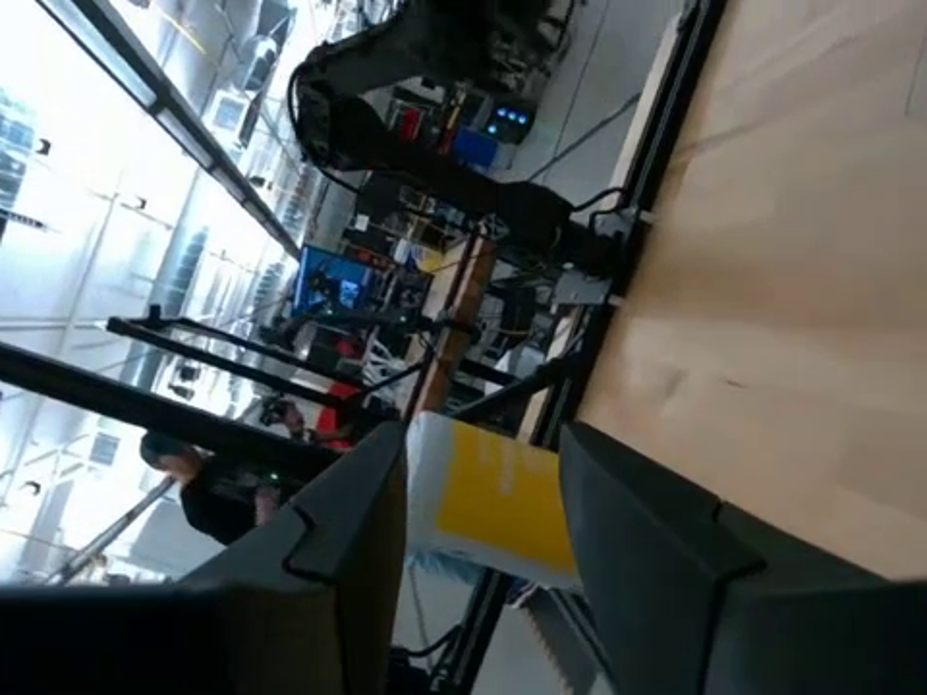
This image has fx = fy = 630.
* **hand lateral shift for the yellow label at [501, 510]:** right by 0.042 m
* **the yellow label at [501, 510] vert. offset from the tool axis, wrist cam:** down by 0.233 m
* **forward gap from the jaw tips along the approach axis to the yellow label at [501, 510]:** 0.308 m
